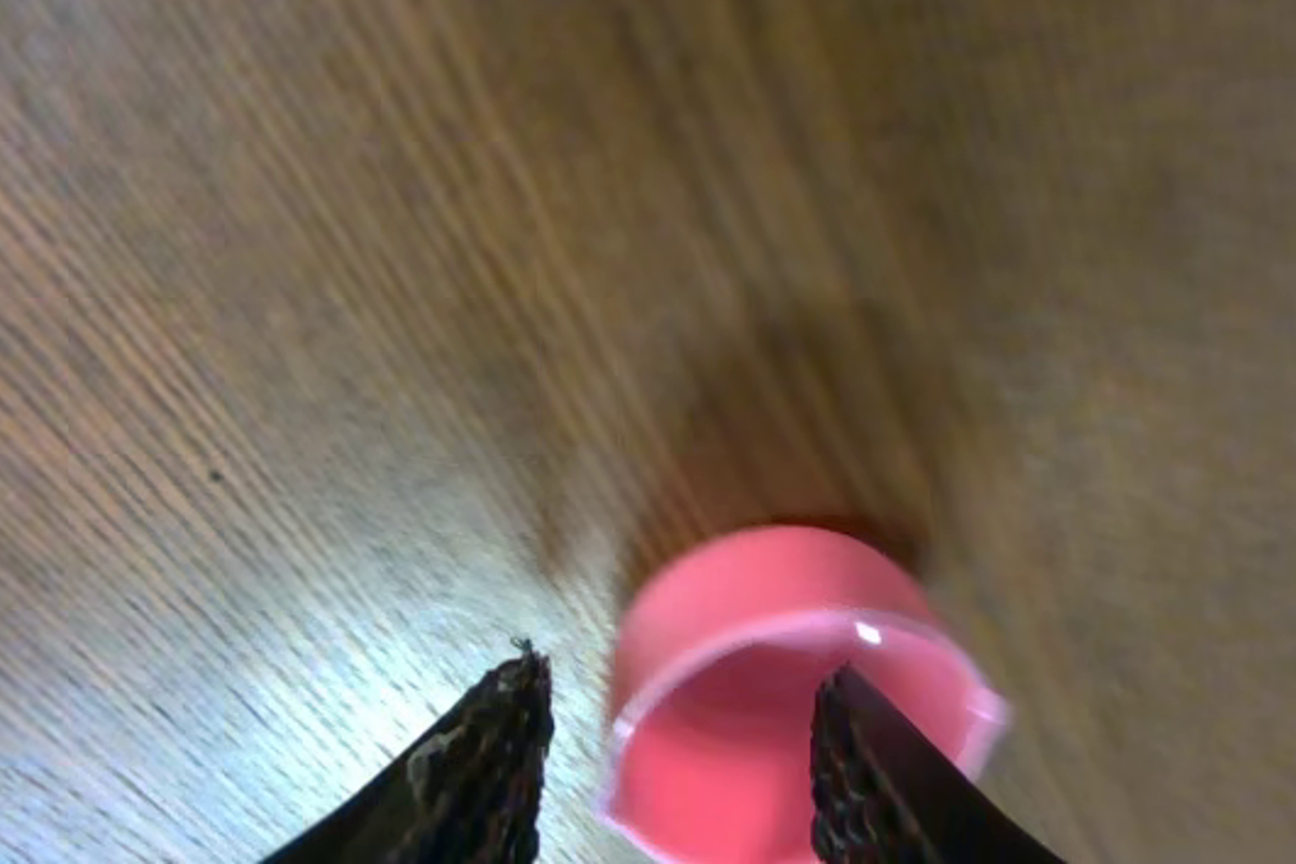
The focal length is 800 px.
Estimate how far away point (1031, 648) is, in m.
0.12
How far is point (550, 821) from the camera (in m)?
0.12
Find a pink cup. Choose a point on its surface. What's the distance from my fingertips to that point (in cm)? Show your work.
Where the fingertips would meet: at (686, 706), depth ≈ 9.5 cm
Pink cup: at (782, 604), depth ≈ 8.2 cm
Forward = object depth - fingertip depth = 8.2 - 9.5 = -1.3 cm
Right of the fingertips ≈ 1.0 cm
Down from the fingertips ≈ -1.5 cm
Straight-line distance = √(forward² + right² + down²) = √((-1.3)² + 1.0² + (-1.5)²) = 2.2 cm
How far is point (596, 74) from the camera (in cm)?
8.1
